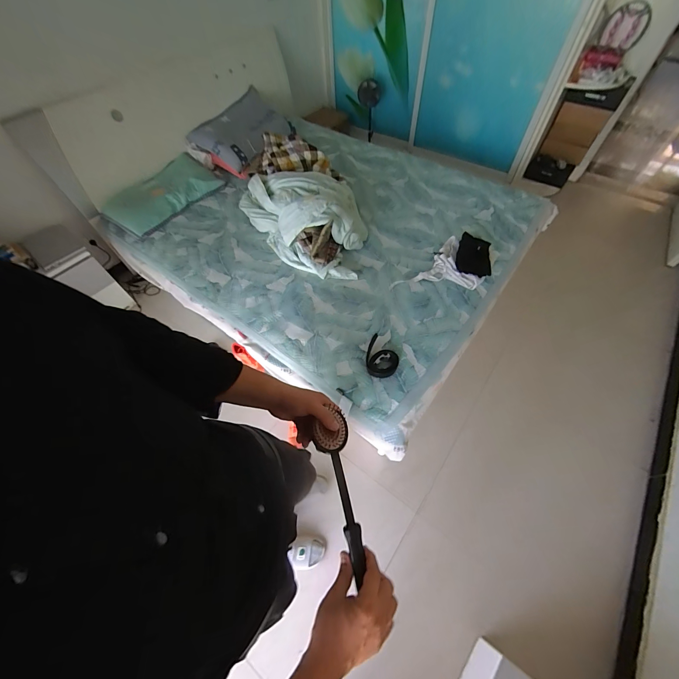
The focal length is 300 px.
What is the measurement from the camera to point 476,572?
1.22m

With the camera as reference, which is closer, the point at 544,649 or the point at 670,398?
the point at 544,649

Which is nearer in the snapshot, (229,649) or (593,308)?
(229,649)

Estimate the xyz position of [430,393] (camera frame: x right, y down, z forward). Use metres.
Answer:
(0.360, 0.213, 1.176)

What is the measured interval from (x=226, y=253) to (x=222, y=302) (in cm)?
32.3

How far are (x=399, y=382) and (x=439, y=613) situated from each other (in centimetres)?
87.8

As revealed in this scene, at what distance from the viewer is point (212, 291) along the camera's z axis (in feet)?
4.89

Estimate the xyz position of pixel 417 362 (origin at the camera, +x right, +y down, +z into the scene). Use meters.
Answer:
(0.319, 0.096, 1.223)

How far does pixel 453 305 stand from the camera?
4.544 ft

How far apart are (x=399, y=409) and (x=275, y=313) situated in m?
0.70

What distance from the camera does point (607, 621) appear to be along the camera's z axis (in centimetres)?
106.7

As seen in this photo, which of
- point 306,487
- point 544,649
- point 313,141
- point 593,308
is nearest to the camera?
point 306,487

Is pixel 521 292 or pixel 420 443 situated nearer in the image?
pixel 420 443

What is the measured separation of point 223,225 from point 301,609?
1881 mm

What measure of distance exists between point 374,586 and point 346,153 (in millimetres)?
2429

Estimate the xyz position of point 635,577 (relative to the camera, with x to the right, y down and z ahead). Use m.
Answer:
(1.094, 0.881, 1.101)

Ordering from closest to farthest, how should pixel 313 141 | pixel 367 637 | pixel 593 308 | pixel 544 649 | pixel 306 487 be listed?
1. pixel 367 637
2. pixel 306 487
3. pixel 544 649
4. pixel 593 308
5. pixel 313 141

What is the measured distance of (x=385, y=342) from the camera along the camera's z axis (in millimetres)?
1268

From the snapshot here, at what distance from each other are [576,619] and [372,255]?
67.84 inches

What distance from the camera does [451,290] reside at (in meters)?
1.46

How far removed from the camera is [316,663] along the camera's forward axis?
0.40m

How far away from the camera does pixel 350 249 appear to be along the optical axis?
158.5 centimetres

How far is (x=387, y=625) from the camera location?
0.44 m
